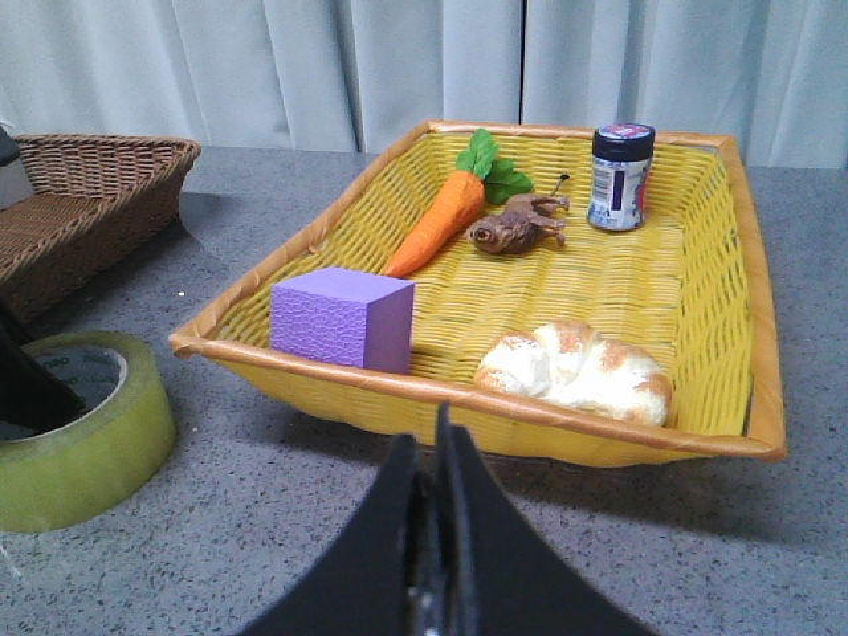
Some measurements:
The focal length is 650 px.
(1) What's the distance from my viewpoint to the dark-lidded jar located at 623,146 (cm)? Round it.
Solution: 51cm.
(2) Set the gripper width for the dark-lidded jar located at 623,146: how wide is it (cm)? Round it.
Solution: 4cm.
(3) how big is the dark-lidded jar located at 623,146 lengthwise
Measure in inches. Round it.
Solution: 3in.
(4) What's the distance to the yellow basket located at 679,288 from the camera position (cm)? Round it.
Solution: 47cm.
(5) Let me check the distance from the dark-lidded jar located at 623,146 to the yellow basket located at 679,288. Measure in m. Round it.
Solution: 0.12m.
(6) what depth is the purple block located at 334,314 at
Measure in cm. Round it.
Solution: 34cm.
